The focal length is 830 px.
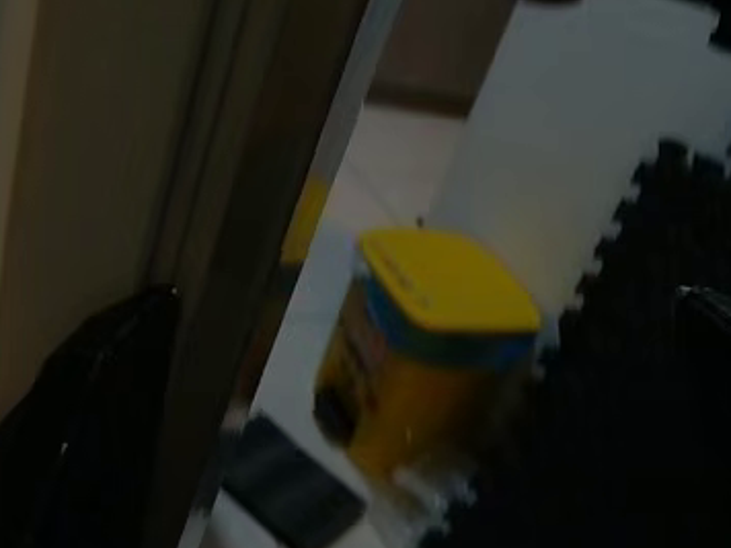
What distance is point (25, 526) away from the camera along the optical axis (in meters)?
0.07

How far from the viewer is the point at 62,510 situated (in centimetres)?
7.3

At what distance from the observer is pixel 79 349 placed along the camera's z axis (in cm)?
9.0

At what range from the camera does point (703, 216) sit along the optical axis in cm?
90.3

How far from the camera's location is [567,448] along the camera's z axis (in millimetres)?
949

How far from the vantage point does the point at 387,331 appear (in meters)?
1.06

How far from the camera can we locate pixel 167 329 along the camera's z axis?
106 millimetres

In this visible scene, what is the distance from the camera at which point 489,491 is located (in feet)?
3.31
